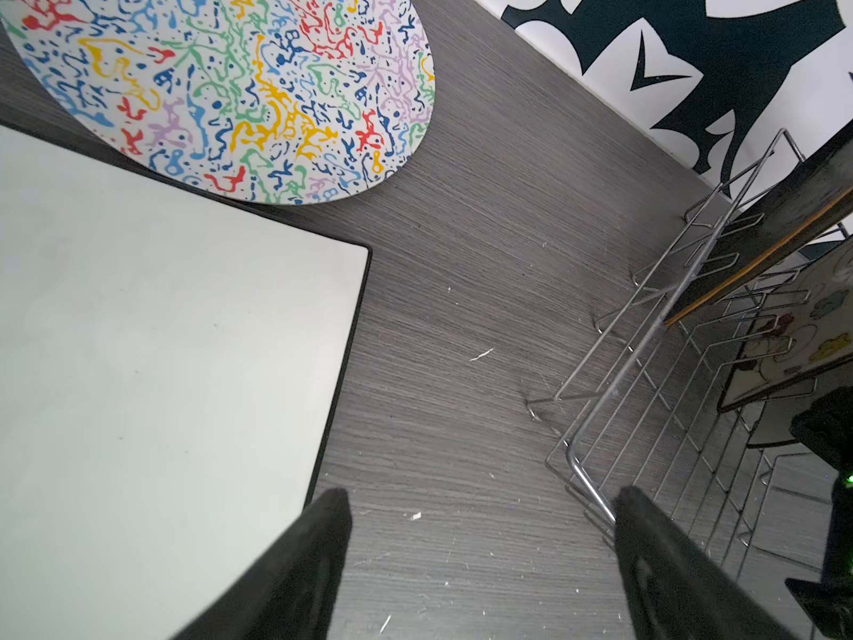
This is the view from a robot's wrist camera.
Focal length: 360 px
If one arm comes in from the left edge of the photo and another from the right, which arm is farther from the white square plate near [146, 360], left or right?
right
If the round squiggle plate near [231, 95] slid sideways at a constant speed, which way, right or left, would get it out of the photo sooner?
left
